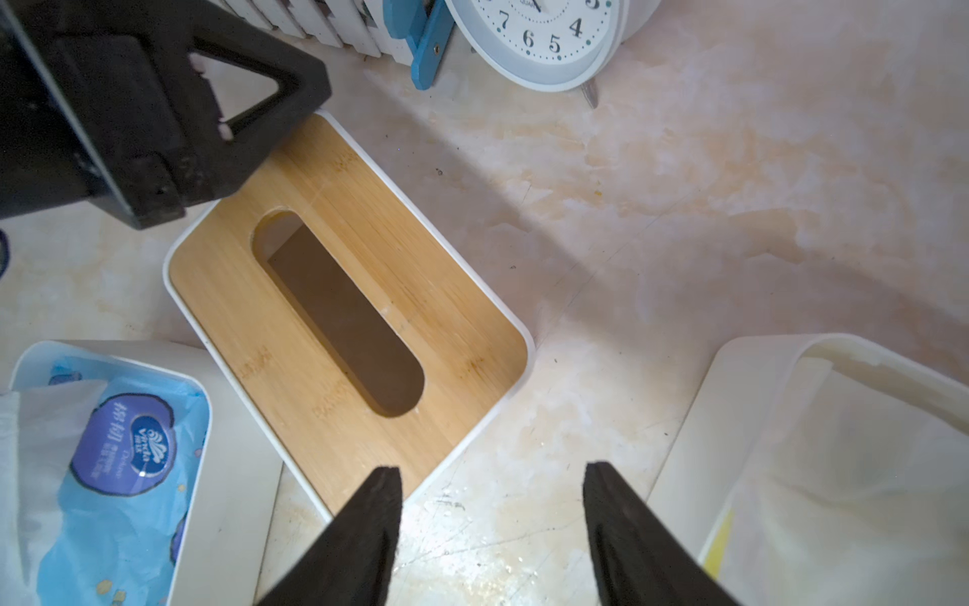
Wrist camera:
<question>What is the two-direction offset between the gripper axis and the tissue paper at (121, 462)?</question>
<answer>17.8 centimeters left / 5.2 centimeters down</answer>
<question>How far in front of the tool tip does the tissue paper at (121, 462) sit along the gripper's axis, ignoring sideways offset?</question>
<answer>5.0 centimeters</answer>
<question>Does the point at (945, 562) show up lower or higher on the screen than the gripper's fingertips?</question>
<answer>lower</answer>
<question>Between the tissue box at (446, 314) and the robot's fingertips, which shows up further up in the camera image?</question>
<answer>the tissue box at (446, 314)</answer>
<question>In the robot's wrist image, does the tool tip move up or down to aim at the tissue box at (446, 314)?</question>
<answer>up</answer>
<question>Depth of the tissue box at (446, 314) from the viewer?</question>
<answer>15.0 centimeters</answer>
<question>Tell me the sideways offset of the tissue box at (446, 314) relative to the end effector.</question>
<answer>1.8 centimeters left</answer>
